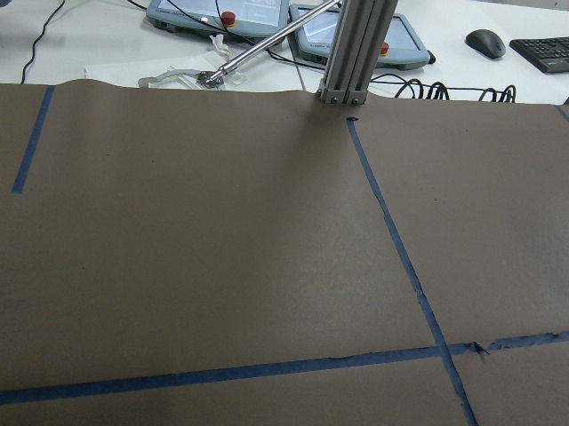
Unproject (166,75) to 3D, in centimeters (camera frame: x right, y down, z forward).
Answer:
(-21.4, -25.2, 74.7)

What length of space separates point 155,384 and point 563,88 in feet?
3.609

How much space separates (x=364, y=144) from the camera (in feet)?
1.831

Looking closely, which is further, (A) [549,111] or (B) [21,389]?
(A) [549,111]

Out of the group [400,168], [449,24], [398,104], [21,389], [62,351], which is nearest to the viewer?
[21,389]

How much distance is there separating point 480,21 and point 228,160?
1.028 m

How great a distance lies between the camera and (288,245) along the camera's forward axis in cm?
43.1

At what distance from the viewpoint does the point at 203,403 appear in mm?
321

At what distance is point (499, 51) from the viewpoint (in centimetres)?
101.6

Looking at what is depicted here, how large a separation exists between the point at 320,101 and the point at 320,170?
0.143 metres

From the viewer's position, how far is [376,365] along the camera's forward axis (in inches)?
14.23

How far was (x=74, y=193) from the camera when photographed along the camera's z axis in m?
0.431

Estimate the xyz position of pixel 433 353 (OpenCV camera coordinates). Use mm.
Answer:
(135, 126, 377)

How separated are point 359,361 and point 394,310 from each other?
67mm

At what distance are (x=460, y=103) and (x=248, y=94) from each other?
0.342 meters

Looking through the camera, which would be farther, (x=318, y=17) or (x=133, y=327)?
(x=318, y=17)

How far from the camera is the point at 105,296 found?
0.364 metres

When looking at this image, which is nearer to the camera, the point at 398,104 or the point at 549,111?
the point at 398,104

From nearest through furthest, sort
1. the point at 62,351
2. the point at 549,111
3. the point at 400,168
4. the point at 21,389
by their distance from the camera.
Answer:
the point at 21,389, the point at 62,351, the point at 400,168, the point at 549,111

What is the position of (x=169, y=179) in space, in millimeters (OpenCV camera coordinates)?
(-130, -40, 463)

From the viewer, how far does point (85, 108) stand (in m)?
0.518

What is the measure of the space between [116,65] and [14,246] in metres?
0.488

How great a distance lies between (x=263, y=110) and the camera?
57.1cm
